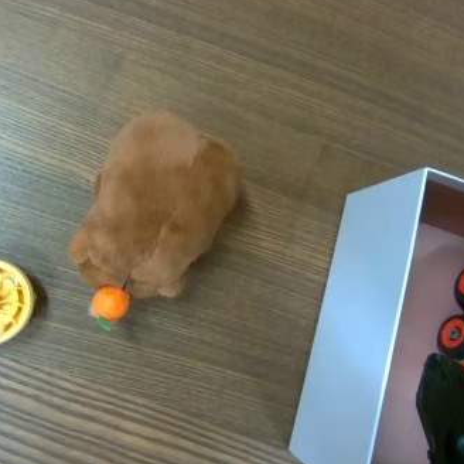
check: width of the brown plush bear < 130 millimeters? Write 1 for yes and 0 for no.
1
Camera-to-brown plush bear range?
236 millimeters.
